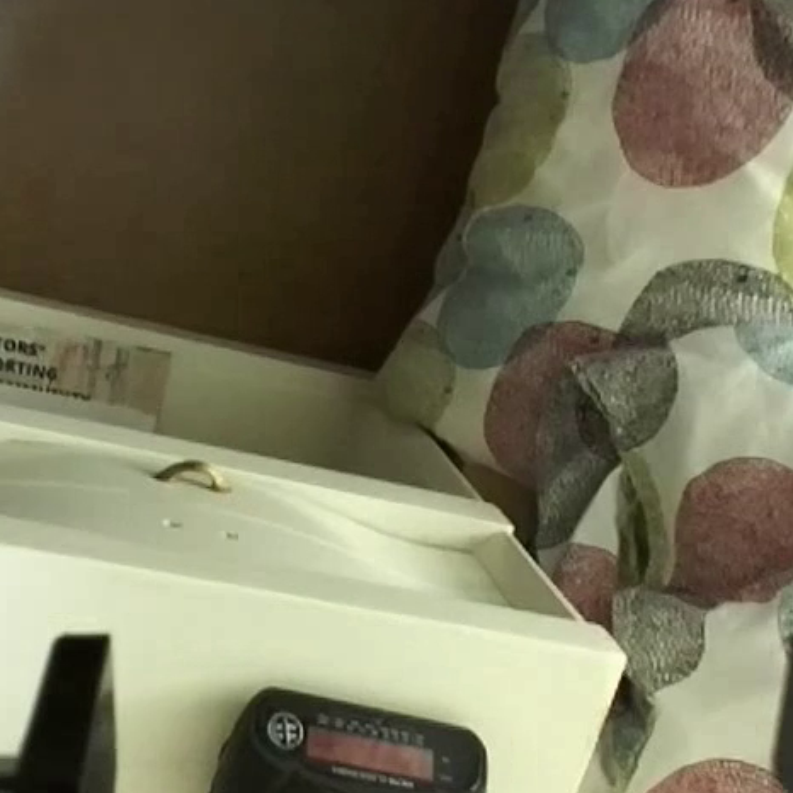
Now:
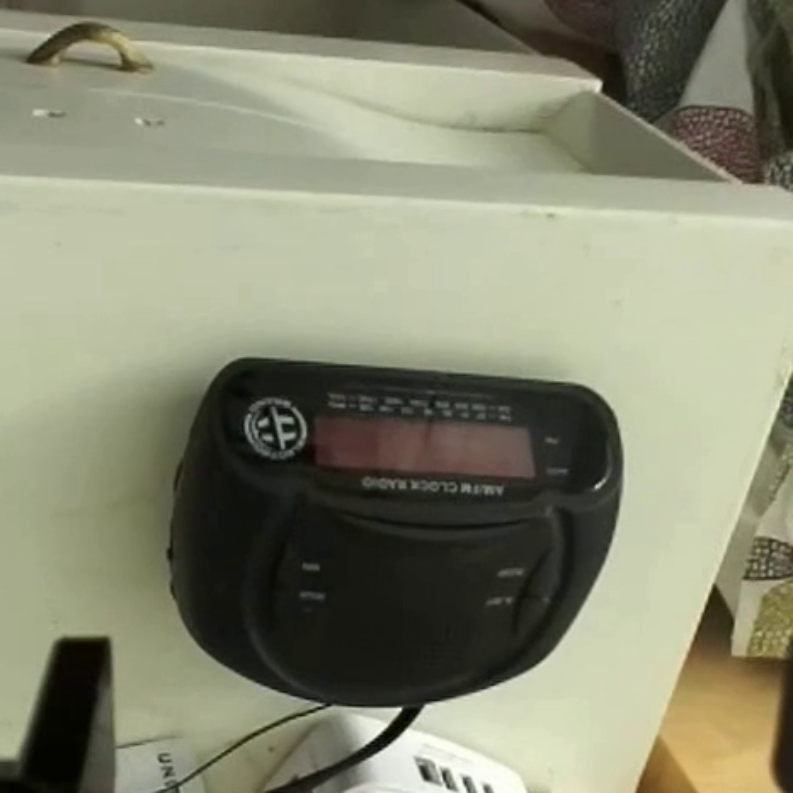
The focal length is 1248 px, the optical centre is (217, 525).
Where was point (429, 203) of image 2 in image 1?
[388, 614]
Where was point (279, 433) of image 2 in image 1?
[287, 733]
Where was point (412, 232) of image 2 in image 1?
[377, 628]
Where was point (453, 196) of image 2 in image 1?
[402, 611]
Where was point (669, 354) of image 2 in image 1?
[522, 717]
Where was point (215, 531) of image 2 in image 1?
[242, 787]
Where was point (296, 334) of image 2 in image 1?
[303, 676]
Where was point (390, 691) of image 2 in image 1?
out of view
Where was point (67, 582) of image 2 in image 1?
out of view
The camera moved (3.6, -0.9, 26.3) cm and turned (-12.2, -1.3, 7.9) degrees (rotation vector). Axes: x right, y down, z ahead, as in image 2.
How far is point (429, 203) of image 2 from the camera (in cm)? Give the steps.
In image 1: (388, 614)
Lens distortion: small
Without the rotation = (388, 614) rotated by (12.2, 1.3, -7.9) degrees = (411, 321)
Disparity in y = 321 - 203 = 118 px
Pixels from centre = 321 - 525 = -204 px
Depth = (focal length * move down - pixels from centre * move ahead) / disparity = (1248 * (-0.9) - (-204) * 26.3) / 118 = (-1123.2 - (-5365.2)) / 118 = 4242 / 118 = 35.9 cm
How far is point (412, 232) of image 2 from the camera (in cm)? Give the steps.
In image 1: (377, 628)
Lens distortion: small
Without the rotation = (377, 628) rotated by (12.2, 1.3, -7.9) degrees = (401, 337)
Disparity in y = 337 - 232 = 105 px
Pixels from centre = 337 - 525 = -188 px
Depth = (focal length * move down - pixels from centre * move ahead) / disparity = (1248 * (-0.9) - (-188) * 26.3) / 105 = (-1123.2 - (-4944.4)) / 105 = 3821.2 / 105 = 36.4 cm
